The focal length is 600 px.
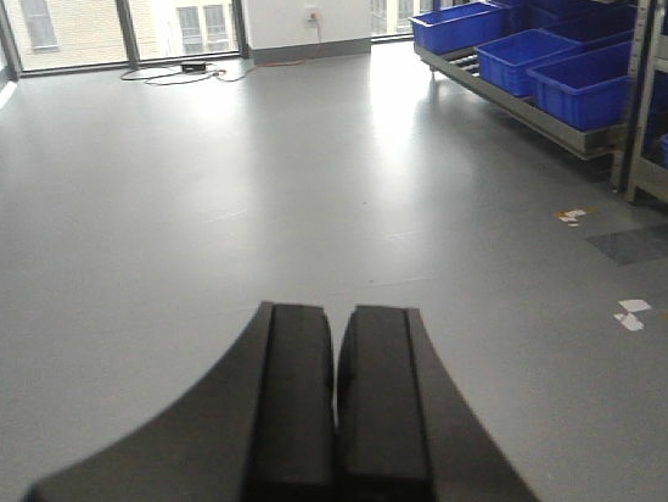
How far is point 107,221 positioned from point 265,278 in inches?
28.94

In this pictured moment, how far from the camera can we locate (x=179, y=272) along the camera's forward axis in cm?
180.9

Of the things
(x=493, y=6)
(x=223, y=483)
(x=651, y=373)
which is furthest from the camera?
(x=493, y=6)

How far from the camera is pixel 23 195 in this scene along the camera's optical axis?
2.367 m

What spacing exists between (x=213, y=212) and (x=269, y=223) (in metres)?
0.233

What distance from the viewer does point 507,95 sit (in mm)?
2468

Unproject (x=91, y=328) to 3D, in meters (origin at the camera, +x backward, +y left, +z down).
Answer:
(-1.595, 0.641, 0.204)

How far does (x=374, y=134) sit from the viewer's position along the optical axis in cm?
276.0

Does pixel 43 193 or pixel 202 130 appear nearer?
pixel 43 193

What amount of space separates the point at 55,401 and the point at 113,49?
3.487 metres

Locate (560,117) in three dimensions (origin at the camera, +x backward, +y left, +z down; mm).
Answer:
(-2167, -817, -483)

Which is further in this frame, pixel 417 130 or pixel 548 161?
pixel 417 130

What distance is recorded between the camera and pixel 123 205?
87.98 inches

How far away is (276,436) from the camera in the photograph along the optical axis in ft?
0.301

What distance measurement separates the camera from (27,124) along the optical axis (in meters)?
3.180

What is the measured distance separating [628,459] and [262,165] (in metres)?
1.755

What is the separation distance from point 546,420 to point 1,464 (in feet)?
3.653

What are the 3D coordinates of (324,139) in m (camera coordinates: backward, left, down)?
(-2.745, 0.045, -0.518)

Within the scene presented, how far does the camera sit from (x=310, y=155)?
2.584 meters

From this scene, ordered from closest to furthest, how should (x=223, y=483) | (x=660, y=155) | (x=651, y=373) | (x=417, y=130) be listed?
(x=223, y=483) → (x=651, y=373) → (x=660, y=155) → (x=417, y=130)

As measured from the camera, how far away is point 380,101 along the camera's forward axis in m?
3.191

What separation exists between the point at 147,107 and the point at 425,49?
159.1 centimetres

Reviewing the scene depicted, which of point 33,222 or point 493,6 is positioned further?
point 493,6
